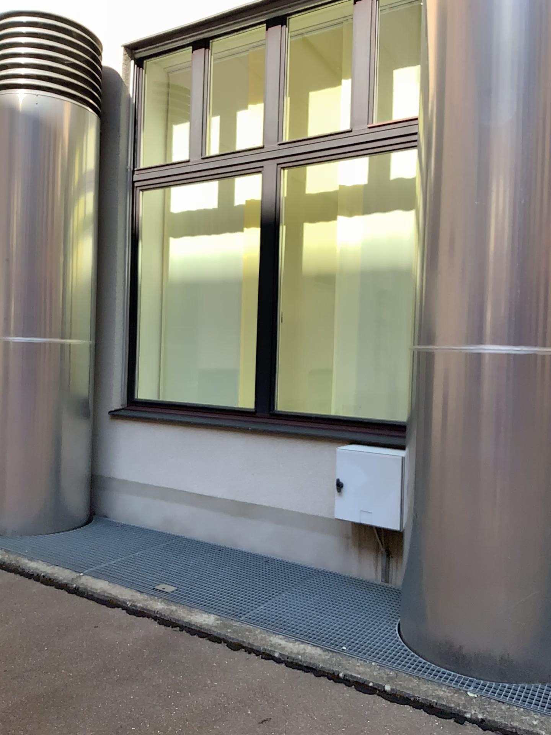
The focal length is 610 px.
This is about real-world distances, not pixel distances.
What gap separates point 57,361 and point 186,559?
1639mm

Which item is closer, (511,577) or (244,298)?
(511,577)

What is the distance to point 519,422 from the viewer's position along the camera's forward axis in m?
2.41

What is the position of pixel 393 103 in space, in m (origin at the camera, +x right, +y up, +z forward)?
(0.79, 1.77, 4.16)

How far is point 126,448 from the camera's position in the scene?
4.66 meters

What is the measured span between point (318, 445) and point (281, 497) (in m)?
0.44

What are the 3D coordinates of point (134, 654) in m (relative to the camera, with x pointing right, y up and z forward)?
(-0.61, -1.24, 2.63)

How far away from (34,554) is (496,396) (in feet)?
9.43

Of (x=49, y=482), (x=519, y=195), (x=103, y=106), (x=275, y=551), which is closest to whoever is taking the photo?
(x=519, y=195)

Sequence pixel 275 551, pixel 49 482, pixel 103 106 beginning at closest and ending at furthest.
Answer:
pixel 275 551 → pixel 49 482 → pixel 103 106

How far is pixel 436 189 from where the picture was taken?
2.57 meters

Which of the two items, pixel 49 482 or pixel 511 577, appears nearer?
pixel 511 577

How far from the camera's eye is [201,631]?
2.82 m

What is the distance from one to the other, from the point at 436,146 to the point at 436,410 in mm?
1102

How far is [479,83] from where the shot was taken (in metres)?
2.45

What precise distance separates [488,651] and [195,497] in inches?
92.4

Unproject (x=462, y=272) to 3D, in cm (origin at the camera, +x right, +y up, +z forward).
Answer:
(75, 38, 249)

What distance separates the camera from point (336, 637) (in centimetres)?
275

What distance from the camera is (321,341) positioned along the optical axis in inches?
173

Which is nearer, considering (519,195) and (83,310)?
(519,195)

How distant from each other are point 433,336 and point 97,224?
313 centimetres

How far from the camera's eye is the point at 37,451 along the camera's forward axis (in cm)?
421

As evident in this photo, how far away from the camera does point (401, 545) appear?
3457 millimetres
